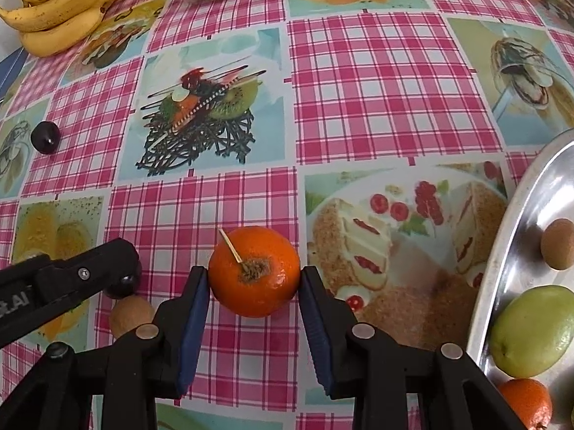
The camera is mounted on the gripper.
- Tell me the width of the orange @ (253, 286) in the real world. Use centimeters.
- 3.6 centimeters
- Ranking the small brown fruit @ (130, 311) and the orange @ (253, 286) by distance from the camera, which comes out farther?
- the small brown fruit
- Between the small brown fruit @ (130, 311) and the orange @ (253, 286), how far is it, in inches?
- 2.8 inches
